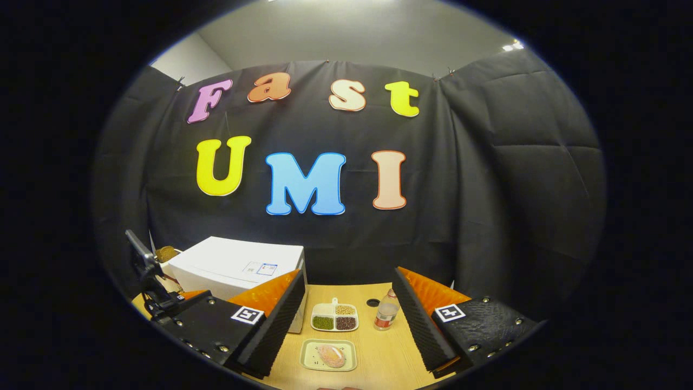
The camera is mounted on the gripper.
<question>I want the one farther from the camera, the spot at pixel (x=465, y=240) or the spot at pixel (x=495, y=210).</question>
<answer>the spot at pixel (x=465, y=240)</answer>
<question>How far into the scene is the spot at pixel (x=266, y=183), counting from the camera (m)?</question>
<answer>0.678 metres</answer>
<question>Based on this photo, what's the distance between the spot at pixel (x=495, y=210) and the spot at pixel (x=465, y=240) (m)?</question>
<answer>0.183 metres</answer>
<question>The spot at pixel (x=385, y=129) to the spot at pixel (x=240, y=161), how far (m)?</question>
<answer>0.679 metres</answer>
